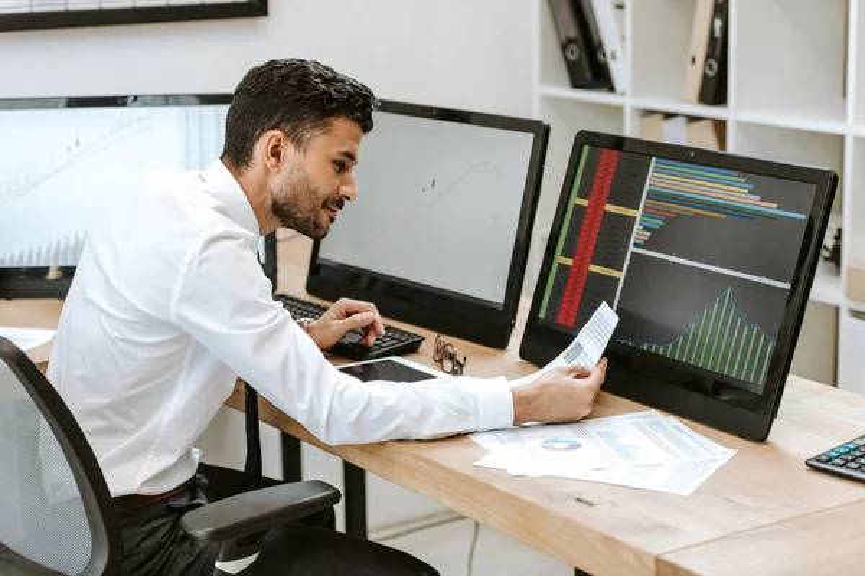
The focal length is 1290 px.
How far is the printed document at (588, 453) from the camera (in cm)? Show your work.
Endpoints: (473, 435), (723, 463)
Real span ~ 34.7 cm
Span in the image = sqrt((723 - 473)**2 + (463 - 435)**2) = 252 px
Distance = focal length * real span / span in the image = 1290 * 34.7 / 252 = 177.6 cm
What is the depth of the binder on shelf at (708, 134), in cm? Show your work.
Endpoints: (686, 133), (725, 133)
Real span ~ 9.3 cm
Span in the image = 725 - 686 = 39 px
Distance = focal length * real span / span in the image = 1290 * 9.3 / 39 = 307.6 cm
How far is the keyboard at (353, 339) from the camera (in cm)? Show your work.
Endpoints: (274, 297), (422, 343)
Real span ~ 27.1 cm
Span in the image = sqrt((422 - 274)**2 + (343 - 297)**2) = 155 px
Distance = focal length * real span / span in the image = 1290 * 27.1 / 155 = 225.5 cm
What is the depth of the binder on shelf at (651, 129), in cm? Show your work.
Endpoints: (652, 112), (652, 140)
Real span ~ 7.1 cm
Span in the image = 140 - 112 = 28 px
Distance = focal length * real span / span in the image = 1290 * 7.1 / 28 = 327.1 cm
